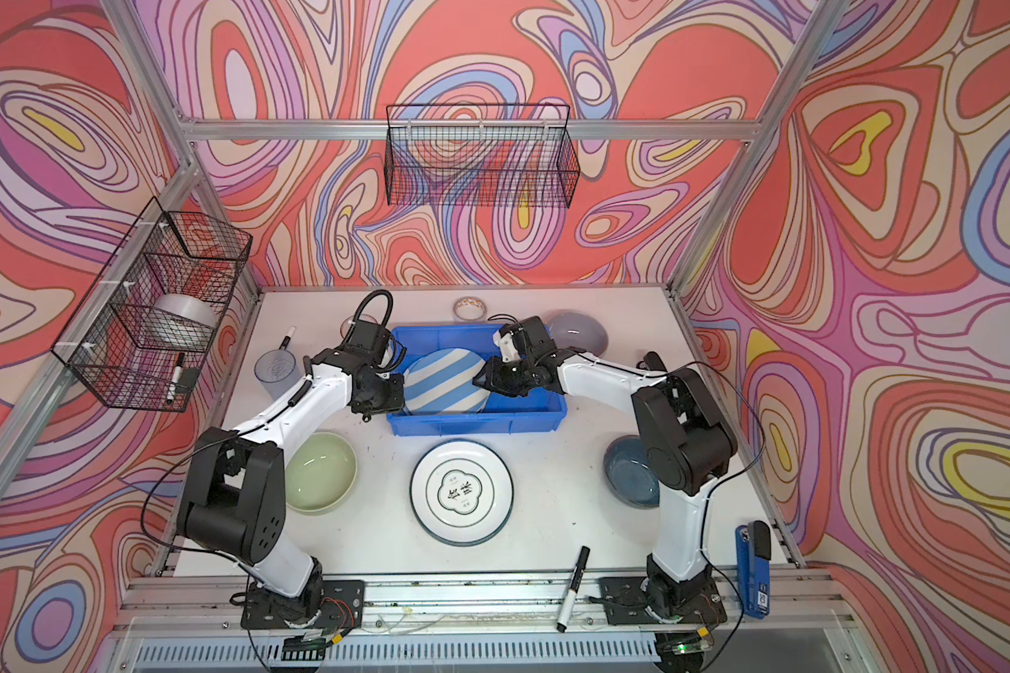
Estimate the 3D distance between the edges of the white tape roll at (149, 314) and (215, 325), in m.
0.10
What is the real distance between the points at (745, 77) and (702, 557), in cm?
88.6
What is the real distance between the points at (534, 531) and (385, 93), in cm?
90.9
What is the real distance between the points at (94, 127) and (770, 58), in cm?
121.7
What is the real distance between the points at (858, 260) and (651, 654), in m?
0.72
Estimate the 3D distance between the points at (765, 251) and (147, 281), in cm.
120.2
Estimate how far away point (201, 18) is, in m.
0.79
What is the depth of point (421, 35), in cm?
82.6
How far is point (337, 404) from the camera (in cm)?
61.6
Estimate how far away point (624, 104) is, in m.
0.92
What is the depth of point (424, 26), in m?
0.81
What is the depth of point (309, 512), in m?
0.80
